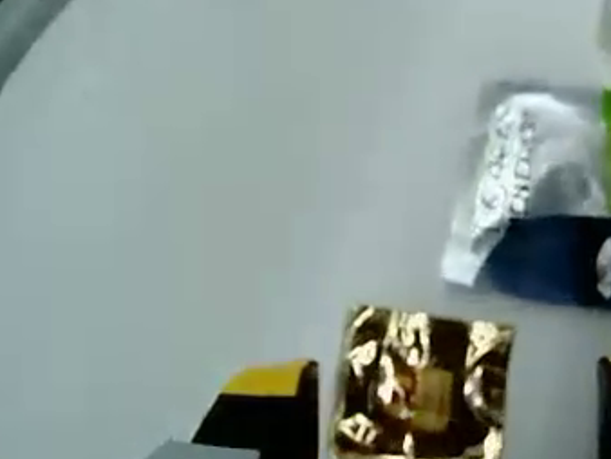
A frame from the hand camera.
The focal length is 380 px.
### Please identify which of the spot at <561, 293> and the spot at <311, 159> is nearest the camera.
The spot at <561, 293>.

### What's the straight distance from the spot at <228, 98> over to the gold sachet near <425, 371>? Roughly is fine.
195 mm.

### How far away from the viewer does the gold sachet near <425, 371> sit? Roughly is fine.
132 mm.

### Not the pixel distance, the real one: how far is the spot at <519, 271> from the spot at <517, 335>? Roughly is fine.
25 mm.

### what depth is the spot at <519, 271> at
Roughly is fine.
131 mm.

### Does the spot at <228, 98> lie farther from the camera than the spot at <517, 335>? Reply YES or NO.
YES.

